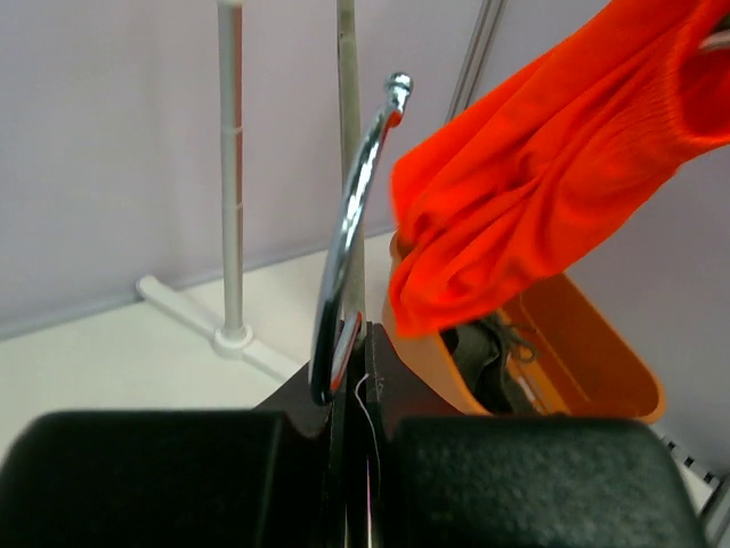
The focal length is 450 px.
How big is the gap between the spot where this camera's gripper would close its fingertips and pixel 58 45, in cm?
52.0

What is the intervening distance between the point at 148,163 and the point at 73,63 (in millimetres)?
146

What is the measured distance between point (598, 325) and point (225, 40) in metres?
0.584

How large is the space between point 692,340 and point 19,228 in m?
0.963

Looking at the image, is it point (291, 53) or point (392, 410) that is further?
point (291, 53)

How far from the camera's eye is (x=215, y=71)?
0.575 m

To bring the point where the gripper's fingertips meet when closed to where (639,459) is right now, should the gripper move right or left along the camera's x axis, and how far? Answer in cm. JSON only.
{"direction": "right", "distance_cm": 2.2}

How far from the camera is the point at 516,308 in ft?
2.601

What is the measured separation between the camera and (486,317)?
56.8cm

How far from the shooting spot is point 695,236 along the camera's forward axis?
64.8 cm

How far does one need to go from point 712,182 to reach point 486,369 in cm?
42.5

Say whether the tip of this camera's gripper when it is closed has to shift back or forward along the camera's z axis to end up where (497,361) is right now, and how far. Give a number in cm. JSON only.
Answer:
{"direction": "forward", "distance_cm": 38.9}

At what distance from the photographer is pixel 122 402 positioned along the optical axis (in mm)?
562

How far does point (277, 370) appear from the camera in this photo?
0.626 metres

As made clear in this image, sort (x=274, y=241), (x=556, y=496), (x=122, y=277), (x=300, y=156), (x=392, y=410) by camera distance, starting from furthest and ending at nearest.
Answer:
1. (x=274, y=241)
2. (x=300, y=156)
3. (x=122, y=277)
4. (x=392, y=410)
5. (x=556, y=496)

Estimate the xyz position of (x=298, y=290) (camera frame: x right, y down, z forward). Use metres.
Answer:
(-0.121, 0.022, 0.788)

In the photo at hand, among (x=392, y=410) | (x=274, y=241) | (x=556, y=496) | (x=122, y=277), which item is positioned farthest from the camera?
(x=274, y=241)

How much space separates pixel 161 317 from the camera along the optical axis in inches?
26.71

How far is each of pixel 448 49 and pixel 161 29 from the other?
1.644 ft

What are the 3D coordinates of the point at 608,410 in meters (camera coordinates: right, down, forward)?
(0.330, 0.180, 0.601)

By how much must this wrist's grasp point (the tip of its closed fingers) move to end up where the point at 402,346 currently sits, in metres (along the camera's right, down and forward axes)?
(0.054, 0.082, 0.509)

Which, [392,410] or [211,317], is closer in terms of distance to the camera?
[392,410]

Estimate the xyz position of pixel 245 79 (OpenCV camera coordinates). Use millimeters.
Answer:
(-166, -272, 606)

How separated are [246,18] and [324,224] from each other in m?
0.401

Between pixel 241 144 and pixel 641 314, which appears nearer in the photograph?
pixel 241 144

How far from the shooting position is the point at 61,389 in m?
0.558

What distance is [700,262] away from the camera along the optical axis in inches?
25.60
